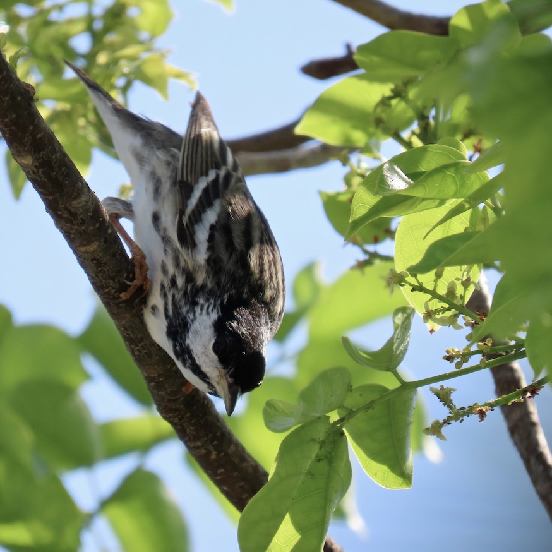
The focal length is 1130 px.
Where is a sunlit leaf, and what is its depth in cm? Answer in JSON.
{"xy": [352, 112], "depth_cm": 31.6}
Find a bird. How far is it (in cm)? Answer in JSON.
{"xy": [196, 246], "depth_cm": 39.2}
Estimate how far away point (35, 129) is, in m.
0.288
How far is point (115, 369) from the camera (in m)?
0.370
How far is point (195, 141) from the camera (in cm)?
45.3
